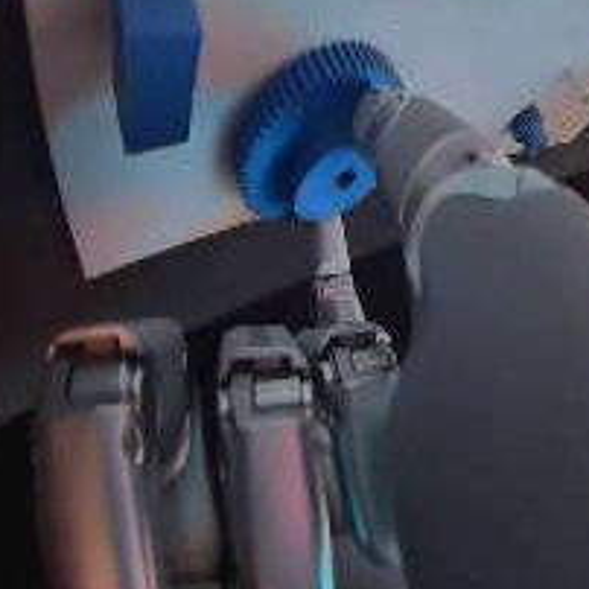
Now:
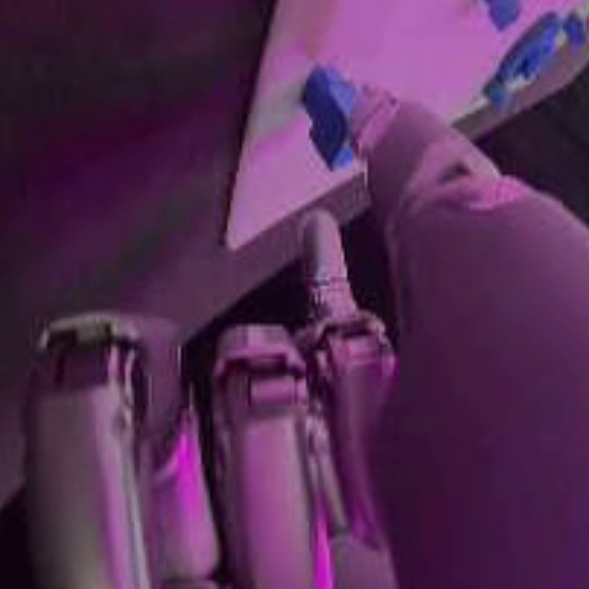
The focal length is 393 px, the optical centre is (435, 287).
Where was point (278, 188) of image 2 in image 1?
[155, 199]
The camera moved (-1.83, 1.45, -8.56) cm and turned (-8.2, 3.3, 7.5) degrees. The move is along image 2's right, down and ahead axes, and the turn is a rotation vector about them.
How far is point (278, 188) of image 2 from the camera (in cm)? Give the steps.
Match in image 1: (155, 199)
Lens distortion: too large to triangulate
Depth ~ 17.8 cm
